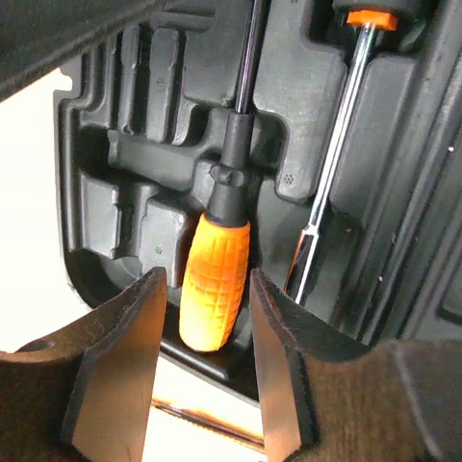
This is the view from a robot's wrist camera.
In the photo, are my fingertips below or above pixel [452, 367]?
above
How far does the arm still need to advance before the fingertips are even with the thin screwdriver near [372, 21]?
3.3 centimetres
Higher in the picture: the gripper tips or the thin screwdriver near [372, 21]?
the thin screwdriver near [372, 21]
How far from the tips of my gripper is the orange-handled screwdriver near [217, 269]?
0.5 centimetres
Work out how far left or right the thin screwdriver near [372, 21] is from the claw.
right 4.9 centimetres
